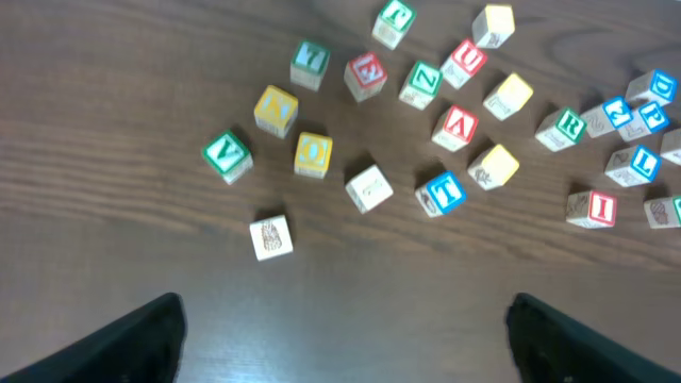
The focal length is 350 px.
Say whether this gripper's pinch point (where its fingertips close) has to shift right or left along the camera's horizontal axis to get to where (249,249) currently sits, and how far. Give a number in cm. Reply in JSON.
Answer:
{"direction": "left", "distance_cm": 8.4}

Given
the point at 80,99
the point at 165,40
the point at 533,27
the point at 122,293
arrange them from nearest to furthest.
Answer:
1. the point at 122,293
2. the point at 80,99
3. the point at 165,40
4. the point at 533,27

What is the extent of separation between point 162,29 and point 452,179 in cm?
31.7

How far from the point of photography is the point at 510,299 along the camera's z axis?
34.3 cm

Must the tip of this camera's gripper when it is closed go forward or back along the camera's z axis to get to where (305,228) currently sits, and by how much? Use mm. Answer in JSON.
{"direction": "forward", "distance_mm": 228}

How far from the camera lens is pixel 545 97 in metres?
0.39

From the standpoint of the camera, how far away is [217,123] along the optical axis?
0.33 metres

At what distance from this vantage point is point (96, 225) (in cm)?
29.6

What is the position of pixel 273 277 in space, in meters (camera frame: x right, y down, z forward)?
(-0.062, 0.077, 0.312)

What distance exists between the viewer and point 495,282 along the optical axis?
13.52 inches

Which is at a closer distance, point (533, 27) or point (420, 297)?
point (420, 297)

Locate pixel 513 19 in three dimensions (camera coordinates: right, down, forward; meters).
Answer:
(0.200, -0.203, 0.403)

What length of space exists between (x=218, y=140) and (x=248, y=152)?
27mm

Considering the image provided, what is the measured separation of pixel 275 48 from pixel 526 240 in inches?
12.81

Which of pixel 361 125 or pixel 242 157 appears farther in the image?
pixel 361 125

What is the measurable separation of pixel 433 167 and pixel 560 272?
0.17 meters

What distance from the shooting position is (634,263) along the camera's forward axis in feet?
1.22

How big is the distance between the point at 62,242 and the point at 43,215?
0.03 m

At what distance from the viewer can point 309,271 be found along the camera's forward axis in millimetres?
317

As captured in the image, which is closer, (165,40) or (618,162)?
(165,40)

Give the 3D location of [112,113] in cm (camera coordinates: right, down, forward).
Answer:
(-21.2, -7.3, 31.5)

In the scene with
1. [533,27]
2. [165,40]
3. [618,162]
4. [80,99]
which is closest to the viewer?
[80,99]

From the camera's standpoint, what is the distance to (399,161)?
0.35 meters

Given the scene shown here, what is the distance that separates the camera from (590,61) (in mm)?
410

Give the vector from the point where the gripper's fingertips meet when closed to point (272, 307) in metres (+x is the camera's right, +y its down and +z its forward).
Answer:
(-0.062, 0.069, 0.212)

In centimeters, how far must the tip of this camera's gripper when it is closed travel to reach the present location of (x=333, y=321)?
23.4

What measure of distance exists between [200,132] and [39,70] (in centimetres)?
15.3
